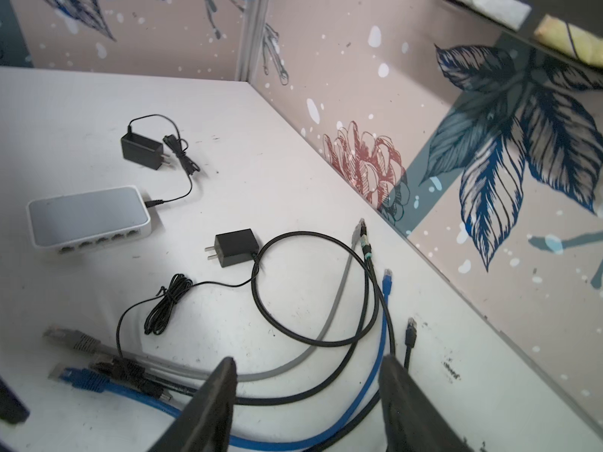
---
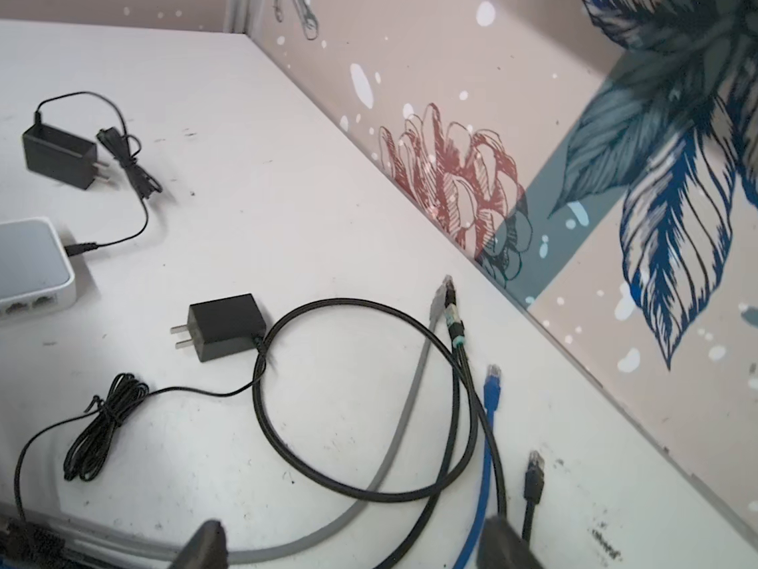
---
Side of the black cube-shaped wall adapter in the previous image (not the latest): left.
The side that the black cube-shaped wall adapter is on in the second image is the left.
